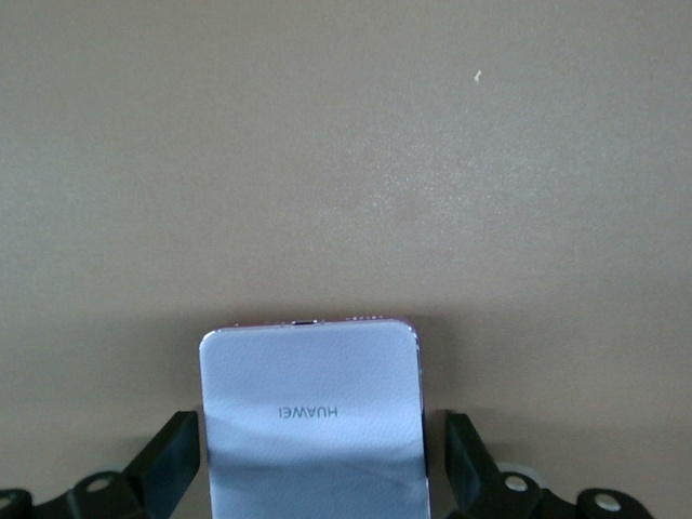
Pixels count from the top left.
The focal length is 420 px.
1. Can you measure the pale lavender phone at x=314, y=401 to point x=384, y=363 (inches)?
I'd say 1.0 in.
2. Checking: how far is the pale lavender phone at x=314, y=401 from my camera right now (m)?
Depth: 0.135 m.
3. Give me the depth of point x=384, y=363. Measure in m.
About 0.133 m from the camera.
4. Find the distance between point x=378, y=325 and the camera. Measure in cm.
I'd estimate 13.3 cm.
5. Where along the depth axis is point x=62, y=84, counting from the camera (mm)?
That's 156 mm.
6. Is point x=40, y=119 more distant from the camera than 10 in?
no
